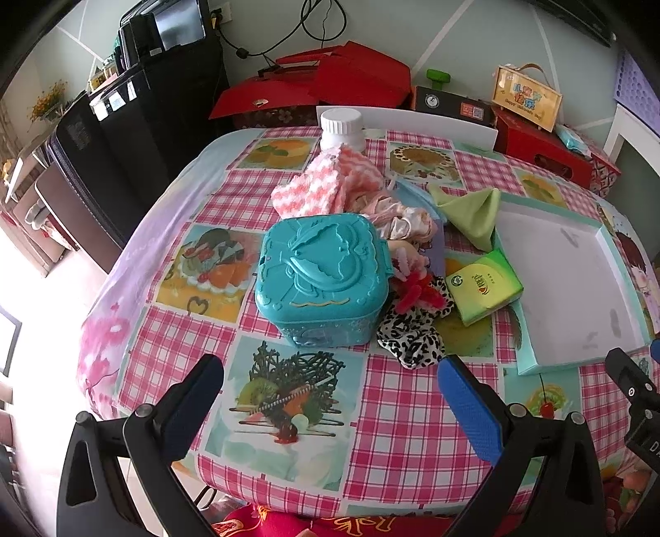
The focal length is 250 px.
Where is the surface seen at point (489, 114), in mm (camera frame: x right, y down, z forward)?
(345, -366, 371)

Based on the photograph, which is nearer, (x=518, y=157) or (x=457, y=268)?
(x=457, y=268)

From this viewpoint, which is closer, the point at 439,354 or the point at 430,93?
the point at 439,354

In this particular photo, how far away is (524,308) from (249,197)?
1.178ft

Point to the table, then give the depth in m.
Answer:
[413, 413], 0.169 m

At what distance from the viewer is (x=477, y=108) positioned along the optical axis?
371mm

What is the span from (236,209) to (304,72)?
506 mm

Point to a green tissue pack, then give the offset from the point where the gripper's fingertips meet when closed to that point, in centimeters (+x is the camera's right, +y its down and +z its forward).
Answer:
[485,285], offset (13.2, -3.3, 5.4)

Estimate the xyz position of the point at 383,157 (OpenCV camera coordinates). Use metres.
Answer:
(0.087, -0.200, 0.360)

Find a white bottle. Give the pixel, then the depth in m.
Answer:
[342,130], 0.249 m

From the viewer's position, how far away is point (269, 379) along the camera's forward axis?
19.6 cm

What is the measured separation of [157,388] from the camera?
19.0cm

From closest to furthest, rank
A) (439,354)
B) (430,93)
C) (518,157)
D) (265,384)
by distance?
1. (439,354)
2. (265,384)
3. (430,93)
4. (518,157)

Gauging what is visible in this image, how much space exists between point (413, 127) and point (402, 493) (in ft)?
1.883

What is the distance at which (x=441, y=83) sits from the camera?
1.649 feet

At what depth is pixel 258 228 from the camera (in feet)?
0.952

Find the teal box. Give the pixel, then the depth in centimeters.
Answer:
[322,281], 14.1 centimeters

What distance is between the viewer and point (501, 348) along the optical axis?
189mm

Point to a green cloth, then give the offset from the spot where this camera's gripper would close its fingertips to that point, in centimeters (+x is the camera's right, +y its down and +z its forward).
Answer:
(474, 211), offset (15.8, -11.3, 10.2)

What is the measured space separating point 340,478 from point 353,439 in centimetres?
3.2

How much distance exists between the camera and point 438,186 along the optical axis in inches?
12.35

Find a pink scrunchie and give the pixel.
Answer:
(396, 219)

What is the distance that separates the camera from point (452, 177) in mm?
326
